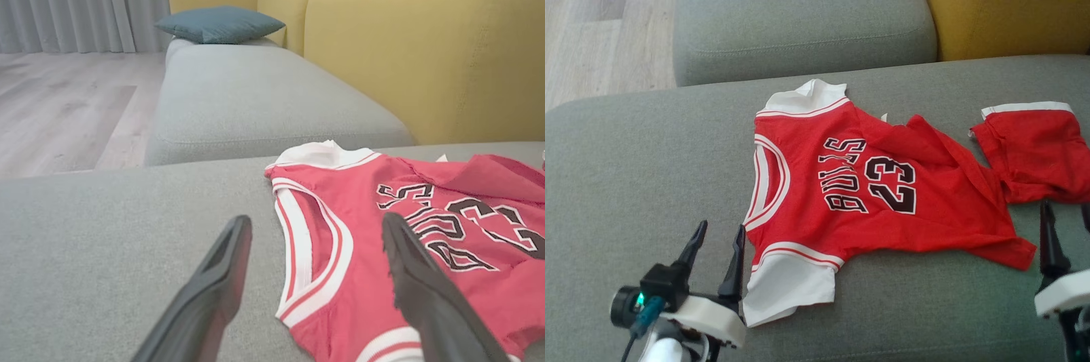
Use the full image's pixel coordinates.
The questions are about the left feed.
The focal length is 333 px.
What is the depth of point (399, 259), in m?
0.086
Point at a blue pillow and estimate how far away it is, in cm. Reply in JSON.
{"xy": [219, 23], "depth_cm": 152.8}
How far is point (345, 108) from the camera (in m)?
0.743
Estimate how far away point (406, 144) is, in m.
0.745
